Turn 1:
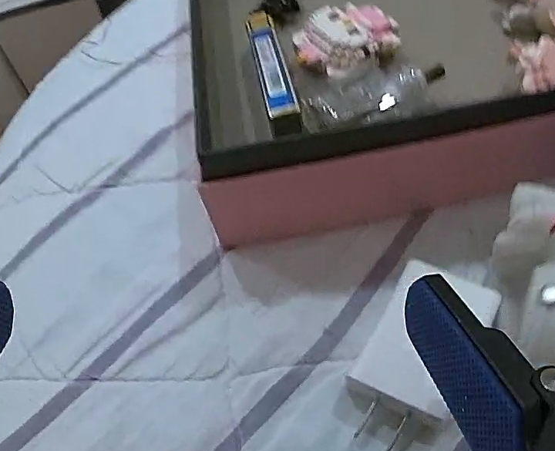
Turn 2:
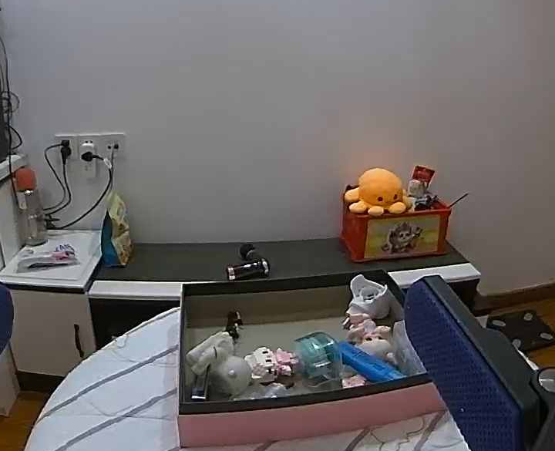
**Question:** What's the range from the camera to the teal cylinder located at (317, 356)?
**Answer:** 49.6 cm

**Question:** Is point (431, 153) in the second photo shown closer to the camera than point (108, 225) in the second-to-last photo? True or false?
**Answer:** false

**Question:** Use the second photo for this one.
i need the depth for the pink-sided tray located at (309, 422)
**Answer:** 43.0 cm

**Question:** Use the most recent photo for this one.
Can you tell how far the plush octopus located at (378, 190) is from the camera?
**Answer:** 144.4 cm

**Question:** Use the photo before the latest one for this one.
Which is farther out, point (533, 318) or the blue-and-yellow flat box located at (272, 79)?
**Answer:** the blue-and-yellow flat box located at (272, 79)

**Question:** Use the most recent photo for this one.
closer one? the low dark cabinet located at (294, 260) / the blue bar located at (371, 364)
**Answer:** the blue bar

